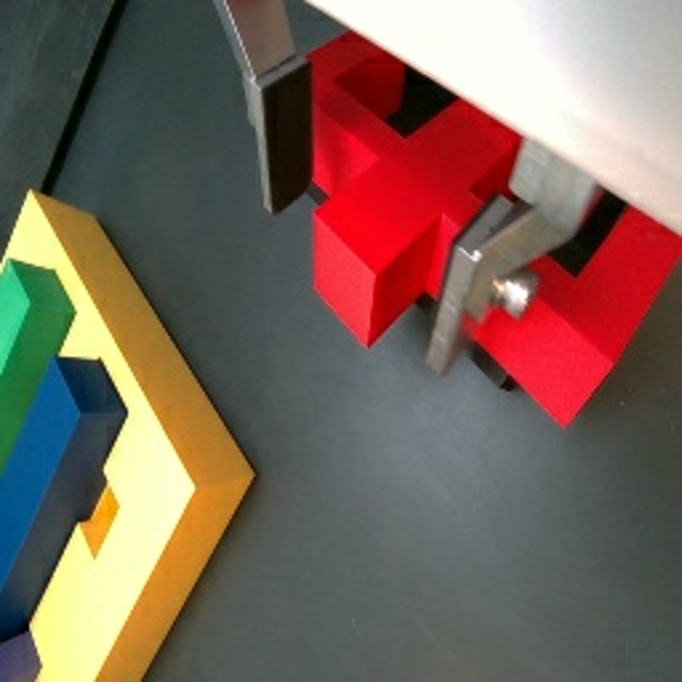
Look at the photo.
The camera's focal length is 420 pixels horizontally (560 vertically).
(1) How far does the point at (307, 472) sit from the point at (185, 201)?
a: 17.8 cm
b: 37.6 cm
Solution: a
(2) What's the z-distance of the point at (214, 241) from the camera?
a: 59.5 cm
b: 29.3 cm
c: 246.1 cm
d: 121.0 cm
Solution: b
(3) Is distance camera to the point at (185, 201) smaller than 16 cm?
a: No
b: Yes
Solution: a
